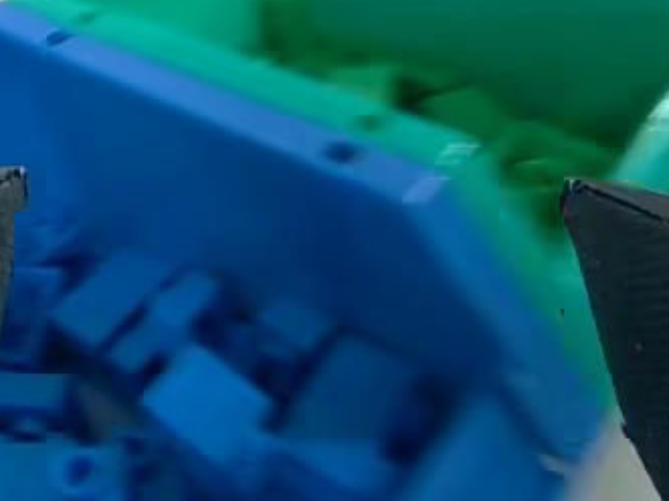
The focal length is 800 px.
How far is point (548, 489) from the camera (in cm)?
14.7
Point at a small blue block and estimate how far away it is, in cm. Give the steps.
Position in the image: (170, 320)
Edge pixels: (118, 372), (211, 279)
Span in the image = √((211 - 118)² + (372 - 279)²) = 132 px
Real span ≈ 3.2 cm
Distance from the camera = focal length × real span / span in the image = 800 × 3.2 / 132 = 19.4 cm
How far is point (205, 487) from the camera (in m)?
0.169
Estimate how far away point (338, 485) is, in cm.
15.4
